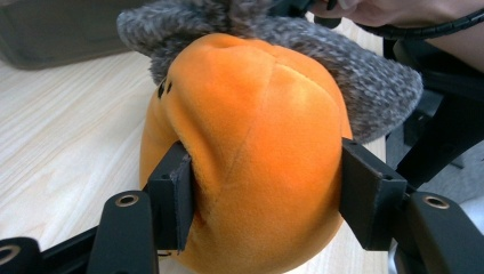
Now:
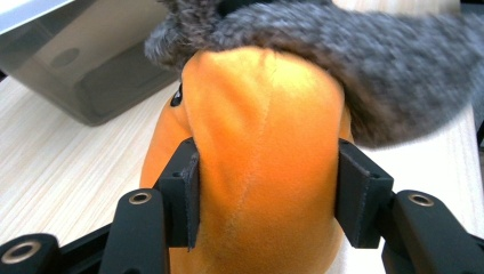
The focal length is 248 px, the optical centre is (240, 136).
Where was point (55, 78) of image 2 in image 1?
out of view
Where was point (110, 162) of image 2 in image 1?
[44, 117]
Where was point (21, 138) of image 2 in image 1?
out of view
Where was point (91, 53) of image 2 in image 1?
out of view
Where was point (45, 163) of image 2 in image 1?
out of view
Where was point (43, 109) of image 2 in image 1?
out of view
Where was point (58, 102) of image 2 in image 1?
out of view
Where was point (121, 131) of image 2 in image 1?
[63, 85]
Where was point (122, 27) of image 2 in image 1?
out of view
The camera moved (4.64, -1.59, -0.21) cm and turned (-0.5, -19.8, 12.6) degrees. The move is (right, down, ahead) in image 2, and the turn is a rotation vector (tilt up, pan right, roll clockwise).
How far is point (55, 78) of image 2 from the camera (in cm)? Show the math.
Same point in image 1: out of view, so can't triangulate
Depth by eye ≈ 22.0 cm
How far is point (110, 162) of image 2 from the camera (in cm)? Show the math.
Same point in image 1: (44, 117)
Lens distortion: small
With the camera's turn undone = (44, 117) rotated by (0.5, 19.8, -12.6) degrees = (157, 146)
Parallax in x = 157 − 110 = 47 px
Pixels from centre = 157 − 240 = -83 px
Depth = (focal length × move right − pixels from centre × move ahead) / parallax = (248 × 4.64 − (-83) × (-0.21)) / 47 = (1150.72 − 17.43) / 47 = 1133.29 / 47 = 24.1 cm
